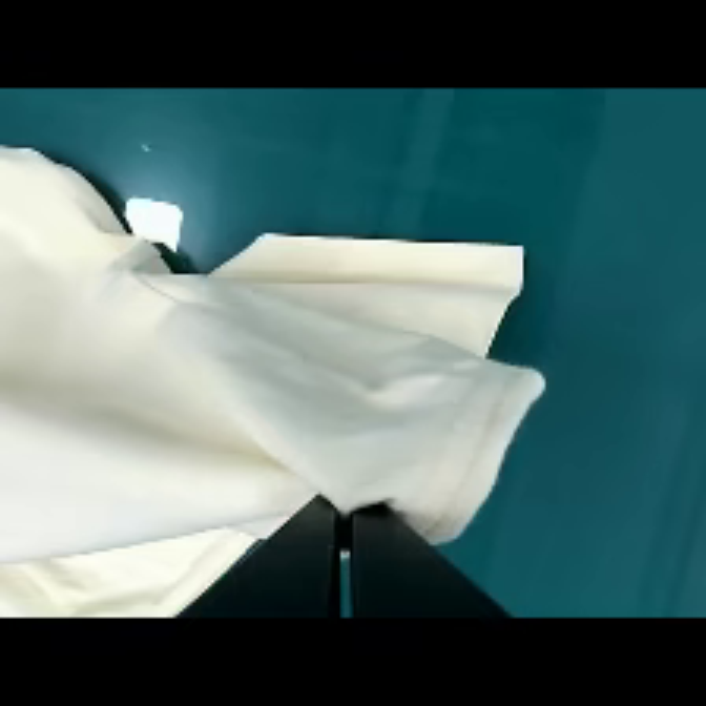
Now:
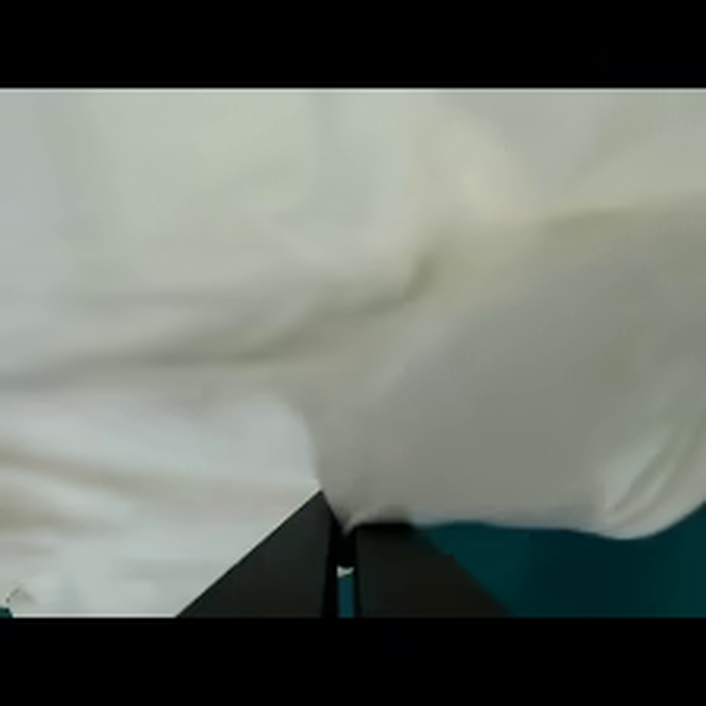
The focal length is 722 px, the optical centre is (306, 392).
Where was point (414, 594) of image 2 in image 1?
on the gripper
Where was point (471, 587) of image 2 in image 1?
on the gripper
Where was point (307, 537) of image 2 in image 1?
on the gripper
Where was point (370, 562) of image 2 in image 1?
on the gripper
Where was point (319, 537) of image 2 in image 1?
on the gripper
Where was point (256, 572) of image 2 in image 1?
on the gripper
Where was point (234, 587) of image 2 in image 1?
on the gripper
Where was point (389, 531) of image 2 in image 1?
on the gripper
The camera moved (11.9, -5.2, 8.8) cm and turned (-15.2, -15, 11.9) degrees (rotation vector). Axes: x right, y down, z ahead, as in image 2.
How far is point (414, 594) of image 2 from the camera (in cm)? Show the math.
Same point in image 1: it moves with the camera, so can't triangulate
Depth ≈ 11.1 cm
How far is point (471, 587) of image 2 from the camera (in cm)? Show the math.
Same point in image 1: it moves with the camera, so can't triangulate
Depth ≈ 11.3 cm
